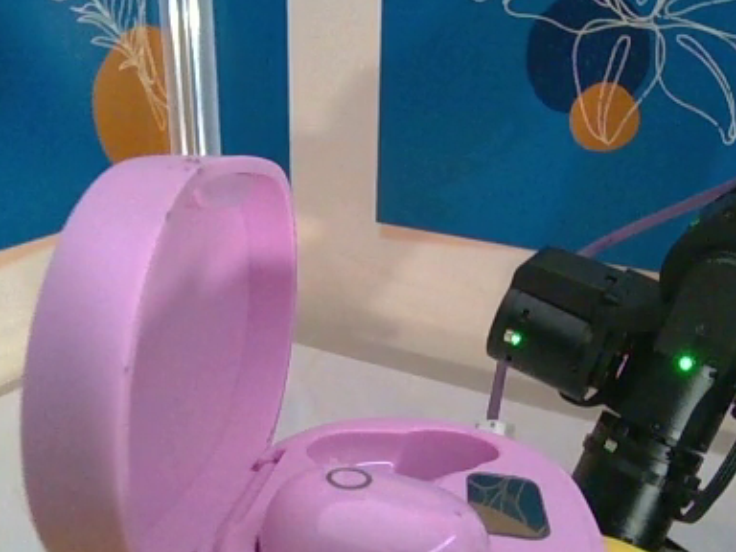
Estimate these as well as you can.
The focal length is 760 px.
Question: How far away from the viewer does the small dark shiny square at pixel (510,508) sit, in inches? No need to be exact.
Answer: 3

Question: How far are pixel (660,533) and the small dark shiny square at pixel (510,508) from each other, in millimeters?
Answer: 336

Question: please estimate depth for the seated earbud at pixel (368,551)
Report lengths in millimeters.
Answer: 62

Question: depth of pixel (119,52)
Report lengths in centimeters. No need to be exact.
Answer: 80

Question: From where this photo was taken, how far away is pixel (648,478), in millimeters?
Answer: 364

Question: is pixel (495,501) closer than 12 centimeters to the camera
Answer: Yep.

